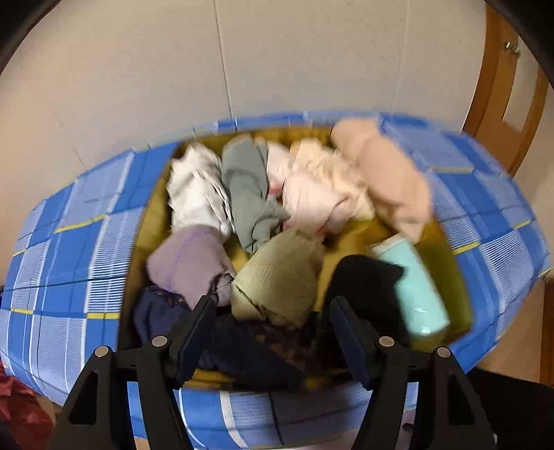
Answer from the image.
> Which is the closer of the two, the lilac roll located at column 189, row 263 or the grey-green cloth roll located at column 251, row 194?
the lilac roll
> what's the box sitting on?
a blue plaid cloth
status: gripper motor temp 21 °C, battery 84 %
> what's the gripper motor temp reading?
The gripper motor temp is 21 °C.
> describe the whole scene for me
An open yellowish-brown box full of rolled-up cloth items in white, grey, pink, lilac, olive, navy and black sits on a blue plaid cloth. A pale green item is tucked in at the right side of the box. Two black gripper fingers reach in from the bottom of the view.
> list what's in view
rolled cloths, open box, pale green item, plaid cloth, black gripper fingers
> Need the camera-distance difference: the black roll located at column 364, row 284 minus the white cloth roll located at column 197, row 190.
-0.056 metres
